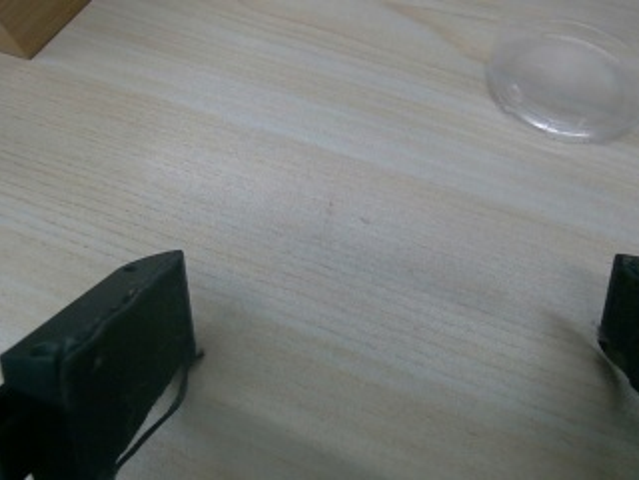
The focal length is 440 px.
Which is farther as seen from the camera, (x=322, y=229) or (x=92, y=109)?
(x=92, y=109)

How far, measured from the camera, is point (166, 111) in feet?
0.439

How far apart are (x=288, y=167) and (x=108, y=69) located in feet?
0.233

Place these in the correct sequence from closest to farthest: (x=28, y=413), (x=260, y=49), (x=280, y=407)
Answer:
(x=28, y=413) < (x=280, y=407) < (x=260, y=49)

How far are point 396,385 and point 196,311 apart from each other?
4.9cm

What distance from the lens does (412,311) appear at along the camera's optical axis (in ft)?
0.330

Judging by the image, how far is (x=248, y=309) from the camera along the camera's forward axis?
103mm

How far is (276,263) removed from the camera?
0.108m

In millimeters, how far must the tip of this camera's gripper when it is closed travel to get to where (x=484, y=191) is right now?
33

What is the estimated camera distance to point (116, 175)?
12.4 centimetres

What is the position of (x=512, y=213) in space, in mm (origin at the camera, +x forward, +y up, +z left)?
(111, 7, -51)

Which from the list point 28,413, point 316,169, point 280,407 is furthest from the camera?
point 316,169

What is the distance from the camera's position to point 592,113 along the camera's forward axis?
0.367 feet

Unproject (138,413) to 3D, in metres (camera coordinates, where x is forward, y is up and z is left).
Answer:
(0.070, -0.027, 0.028)

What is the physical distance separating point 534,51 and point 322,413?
10.3 centimetres

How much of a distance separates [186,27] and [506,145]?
113 millimetres

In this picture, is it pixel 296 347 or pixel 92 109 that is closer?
pixel 296 347

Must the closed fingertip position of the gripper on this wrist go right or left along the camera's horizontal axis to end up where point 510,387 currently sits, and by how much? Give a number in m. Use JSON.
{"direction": "right", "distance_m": 0.023}

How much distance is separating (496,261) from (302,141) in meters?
0.063

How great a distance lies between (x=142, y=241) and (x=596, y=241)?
11.6 cm

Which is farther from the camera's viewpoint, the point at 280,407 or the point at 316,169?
the point at 316,169

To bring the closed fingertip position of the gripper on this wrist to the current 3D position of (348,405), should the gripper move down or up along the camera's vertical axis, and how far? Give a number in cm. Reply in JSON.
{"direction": "down", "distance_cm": 2.9}

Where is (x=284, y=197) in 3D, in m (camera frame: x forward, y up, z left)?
(0.117, 0.011, 0.009)

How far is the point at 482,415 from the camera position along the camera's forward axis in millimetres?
89

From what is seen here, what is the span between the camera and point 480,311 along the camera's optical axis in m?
0.099

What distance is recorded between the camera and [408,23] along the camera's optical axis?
0.148 meters

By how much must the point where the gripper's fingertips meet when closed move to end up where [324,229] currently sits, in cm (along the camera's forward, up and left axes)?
(0.1, 0.9, 1.7)
